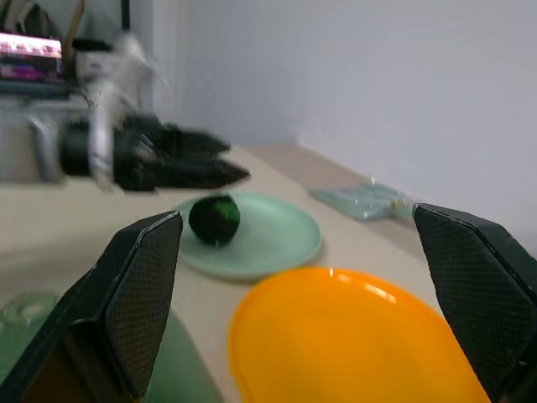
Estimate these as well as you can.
(1) What depth does the camera see the dark green-and-black fruit at?
Solution: 15.0 in
(2) How wide does the hand have to open to take the dark green-and-black fruit?
Solution: 2.3 in
